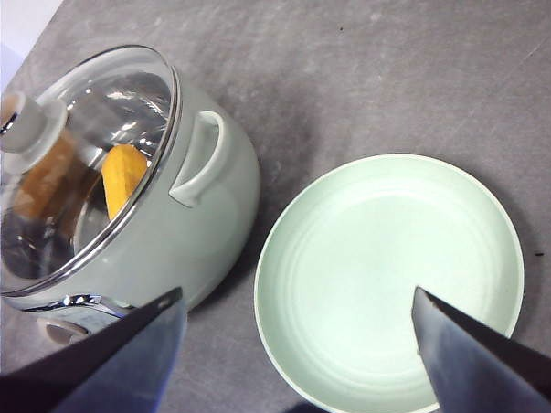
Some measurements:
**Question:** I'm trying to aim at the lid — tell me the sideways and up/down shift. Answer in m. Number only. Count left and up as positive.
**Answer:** [0.177, 0.034]

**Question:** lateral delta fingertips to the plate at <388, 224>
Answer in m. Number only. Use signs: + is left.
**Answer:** -0.073

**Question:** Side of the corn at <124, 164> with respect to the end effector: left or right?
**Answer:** left

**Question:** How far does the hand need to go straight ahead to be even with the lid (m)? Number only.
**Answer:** 0.301

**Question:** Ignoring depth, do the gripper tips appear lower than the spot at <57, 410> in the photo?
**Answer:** no

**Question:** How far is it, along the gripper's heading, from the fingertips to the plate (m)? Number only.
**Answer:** 0.195

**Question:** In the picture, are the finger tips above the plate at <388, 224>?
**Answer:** no

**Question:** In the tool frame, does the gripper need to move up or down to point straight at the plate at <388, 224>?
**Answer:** down

